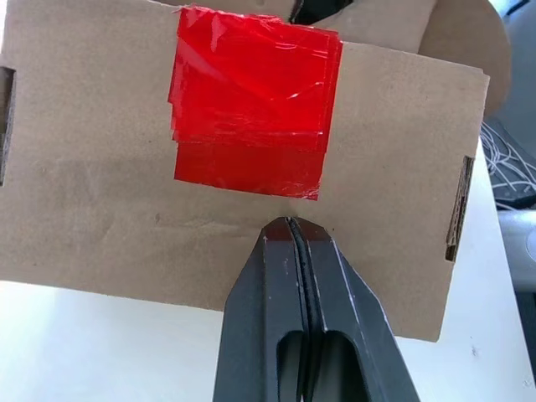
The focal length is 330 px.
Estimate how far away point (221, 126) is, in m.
0.099
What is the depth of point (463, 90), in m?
0.107
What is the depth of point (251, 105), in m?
0.097
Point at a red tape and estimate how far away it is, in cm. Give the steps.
Position in the image: (252, 91)
Edge pixels: (170, 92), (331, 114)
Apparent span = sqrt((331 - 170)^2 + (114 - 92)^2) = 162 px
Actual span ≈ 4.9 cm
Depth = focal length * actual span / apparent span = 330 * 4.9 / 162 = 10.0 cm
